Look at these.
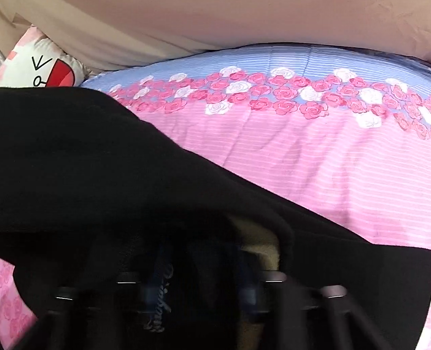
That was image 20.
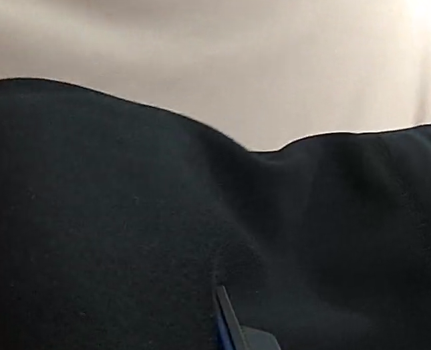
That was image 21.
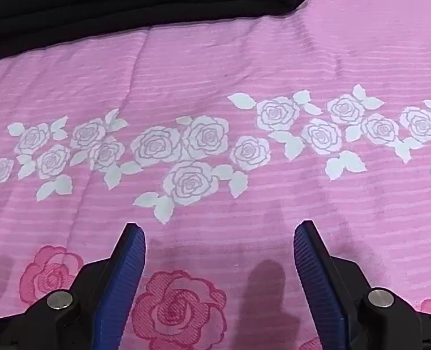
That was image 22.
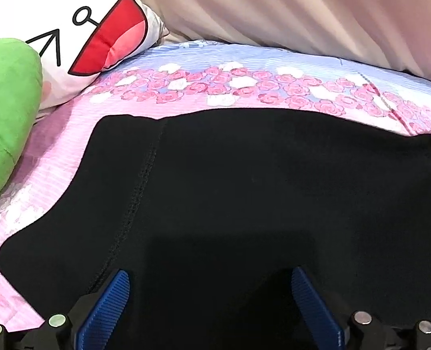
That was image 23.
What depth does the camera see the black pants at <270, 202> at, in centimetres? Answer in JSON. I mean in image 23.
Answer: {"result_cm": 14.7}
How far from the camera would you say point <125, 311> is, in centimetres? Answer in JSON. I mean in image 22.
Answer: {"result_cm": 9.6}
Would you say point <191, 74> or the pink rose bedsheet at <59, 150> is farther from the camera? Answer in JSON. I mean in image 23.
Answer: {"result": "point <191, 74>"}
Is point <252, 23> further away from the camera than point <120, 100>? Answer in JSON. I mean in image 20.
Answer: {"result": false}
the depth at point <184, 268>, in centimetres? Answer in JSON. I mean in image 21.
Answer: {"result_cm": 11.1}
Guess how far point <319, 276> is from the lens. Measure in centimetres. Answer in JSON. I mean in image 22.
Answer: {"result_cm": 9.4}
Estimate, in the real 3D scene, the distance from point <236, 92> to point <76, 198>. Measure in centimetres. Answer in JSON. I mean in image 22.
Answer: {"result_cm": 10.7}
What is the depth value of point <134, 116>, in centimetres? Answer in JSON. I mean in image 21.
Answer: {"result_cm": 15.0}
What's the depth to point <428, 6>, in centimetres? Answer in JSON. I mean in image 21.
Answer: {"result_cm": 49.2}
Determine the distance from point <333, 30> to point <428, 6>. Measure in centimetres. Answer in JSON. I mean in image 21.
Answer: {"result_cm": 19.3}
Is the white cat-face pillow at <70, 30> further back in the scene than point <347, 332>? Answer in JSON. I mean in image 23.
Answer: {"result": true}
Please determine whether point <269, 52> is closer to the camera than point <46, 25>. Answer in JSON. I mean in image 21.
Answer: {"result": false}
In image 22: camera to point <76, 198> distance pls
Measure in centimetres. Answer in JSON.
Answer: {"result_cm": 16.4}
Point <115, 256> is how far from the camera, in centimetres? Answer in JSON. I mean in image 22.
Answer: {"result_cm": 10.1}
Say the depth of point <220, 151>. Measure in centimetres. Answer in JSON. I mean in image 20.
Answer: {"result_cm": 21.2}
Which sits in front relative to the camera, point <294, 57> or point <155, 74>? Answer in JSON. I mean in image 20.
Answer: {"result": "point <294, 57>"}
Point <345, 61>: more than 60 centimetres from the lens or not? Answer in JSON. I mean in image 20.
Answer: {"result": false}
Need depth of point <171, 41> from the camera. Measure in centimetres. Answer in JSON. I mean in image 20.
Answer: {"result_cm": 33.5}
